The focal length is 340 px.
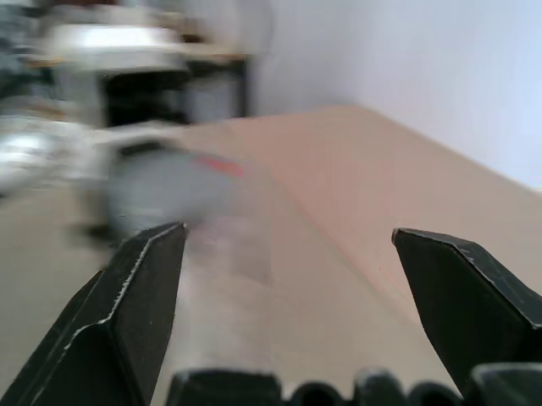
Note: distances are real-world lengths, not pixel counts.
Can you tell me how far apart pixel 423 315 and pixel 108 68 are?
0.16 metres

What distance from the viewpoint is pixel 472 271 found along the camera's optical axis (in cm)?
6.8

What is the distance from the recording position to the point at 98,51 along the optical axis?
5.75 inches

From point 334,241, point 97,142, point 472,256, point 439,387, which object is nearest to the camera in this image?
point 439,387

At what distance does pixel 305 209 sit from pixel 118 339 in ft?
1.36

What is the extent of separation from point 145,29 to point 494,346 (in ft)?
0.57

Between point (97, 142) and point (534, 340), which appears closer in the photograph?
point (534, 340)

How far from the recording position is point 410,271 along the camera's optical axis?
9.3cm

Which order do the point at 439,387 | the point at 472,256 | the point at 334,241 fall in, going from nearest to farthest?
the point at 439,387, the point at 472,256, the point at 334,241

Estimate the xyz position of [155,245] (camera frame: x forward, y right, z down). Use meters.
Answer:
(0.078, -0.026, 0.010)

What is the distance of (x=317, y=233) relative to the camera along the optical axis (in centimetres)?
42.4

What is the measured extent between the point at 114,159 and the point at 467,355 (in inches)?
6.86

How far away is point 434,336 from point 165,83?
15.7cm

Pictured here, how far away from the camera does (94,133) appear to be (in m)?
0.17

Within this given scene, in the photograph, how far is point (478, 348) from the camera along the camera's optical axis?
67 mm

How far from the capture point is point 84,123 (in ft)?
0.57

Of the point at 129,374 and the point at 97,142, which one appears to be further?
the point at 97,142

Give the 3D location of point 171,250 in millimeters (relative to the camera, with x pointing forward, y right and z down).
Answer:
(89, -26, 13)

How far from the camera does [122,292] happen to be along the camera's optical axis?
63 mm

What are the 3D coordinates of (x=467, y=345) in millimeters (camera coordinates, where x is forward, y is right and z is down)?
(70, 43, 30)

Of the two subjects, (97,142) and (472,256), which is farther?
(97,142)

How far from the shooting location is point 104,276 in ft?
0.22
